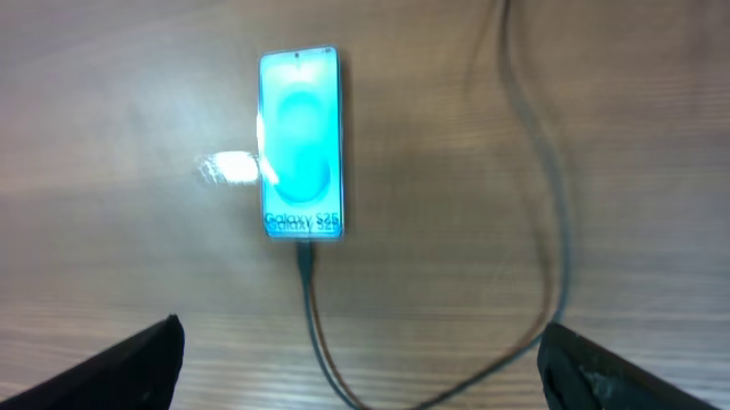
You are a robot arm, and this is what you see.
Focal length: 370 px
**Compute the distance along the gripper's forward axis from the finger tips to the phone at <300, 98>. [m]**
approximately 0.243 m

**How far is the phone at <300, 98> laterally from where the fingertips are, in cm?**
5.2 cm to the left

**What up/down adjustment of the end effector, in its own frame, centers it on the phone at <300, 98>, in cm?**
2.4 cm up

